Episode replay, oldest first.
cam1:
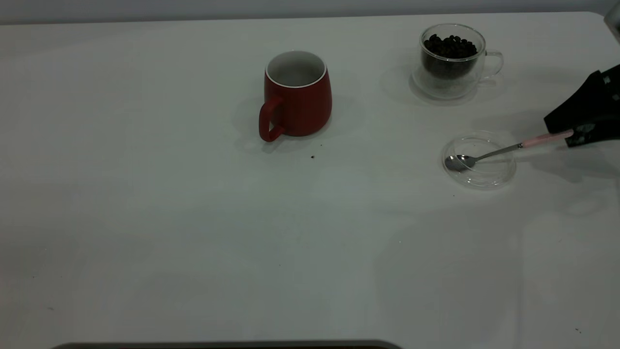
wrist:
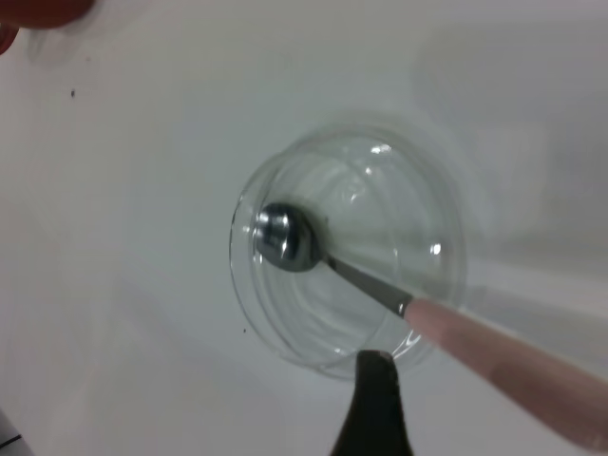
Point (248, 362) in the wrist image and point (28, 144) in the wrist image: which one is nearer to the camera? point (248, 362) in the wrist image
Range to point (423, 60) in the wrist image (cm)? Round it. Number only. 19
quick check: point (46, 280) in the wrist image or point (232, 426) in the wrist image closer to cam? point (232, 426) in the wrist image
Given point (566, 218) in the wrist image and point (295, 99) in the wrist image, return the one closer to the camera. point (566, 218) in the wrist image
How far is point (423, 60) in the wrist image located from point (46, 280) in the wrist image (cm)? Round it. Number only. 28
